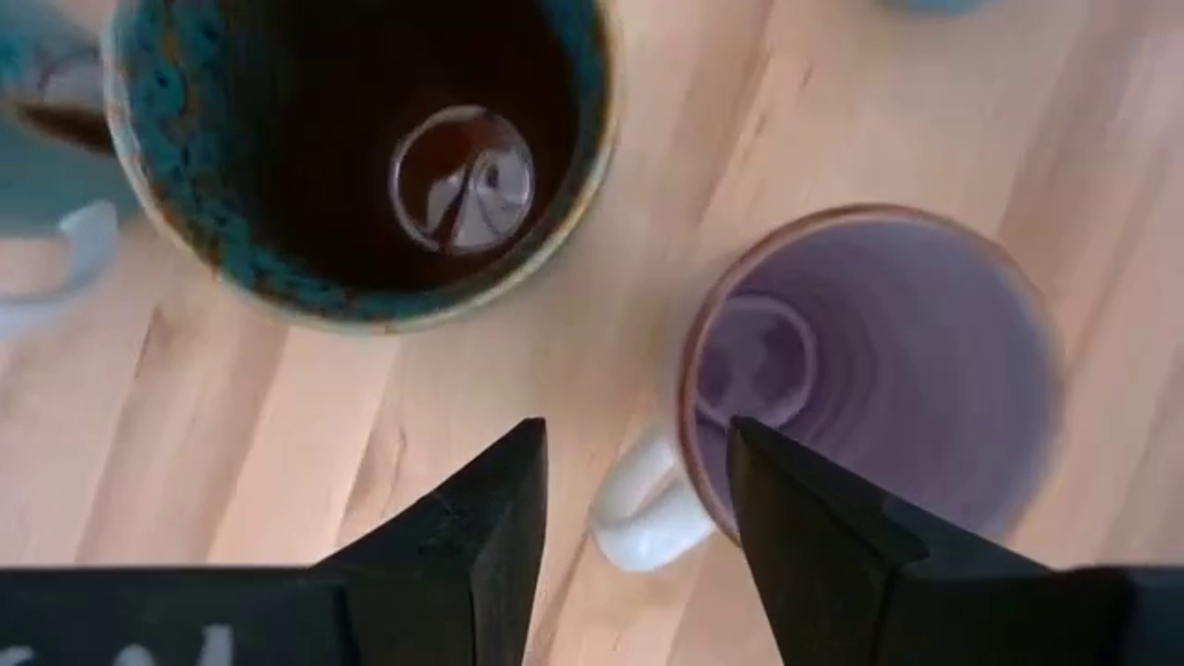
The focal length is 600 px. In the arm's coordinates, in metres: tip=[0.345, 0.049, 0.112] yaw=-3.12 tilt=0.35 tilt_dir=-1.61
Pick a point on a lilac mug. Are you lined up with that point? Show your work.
Lilac mug: pixel (870, 372)
Where the gripper would land: (610, 382)
Error right in the picture ≈ 0.079 m
Error up in the picture ≈ 0.006 m
Picture right, in the arm's axes = (cos(yaw), sin(yaw)) = (cos(-3.12), sin(-3.12)) = (-1.000, -0.022)
Picture up, in the arm's axes = (-sin(yaw), cos(yaw)) = (0.022, -1.000)
Move = error right × picture right + error up × picture up = 0.079 × (-1.000, -0.022) + 0.006 × (0.022, -1.000) = (-0.079, -0.008) m
New position = tip + move = (0.345, 0.049) + (-0.079, -0.008) = (0.266, 0.041) m
Distance to move = √((-0.079)² + (-0.008)²) = 0.079 m
Lined up (within 0.02 m)? 0.079 ≥ 0.02, so no
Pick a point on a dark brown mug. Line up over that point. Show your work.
Dark brown mug: pixel (361, 148)
Where the gripper would land: (610, 382)
Error right in the picture ≈ -0.085 m
Error up in the picture ≈ 0.081 m
Picture right, in the arm's axes = (cos(yaw), sin(yaw)) = (cos(-3.12), sin(-3.12)) = (-1.000, -0.022)
Picture up, in the arm's axes = (-sin(yaw), cos(yaw)) = (0.022, -1.000)
Move = error right × picture right + error up × picture up = -0.085 × (-1.000, -0.022) + 0.081 × (0.022, -1.000) = (0.087, -0.079) m
New position = tip + move = (0.345, 0.049) + (0.087, -0.079) = (0.432, -0.030) m
Distance to move = √(0.087² + (-0.079)²) = 0.118 m
Lined up before moving (within 0.02 m)? 0.118 ≥ 0.02, so no
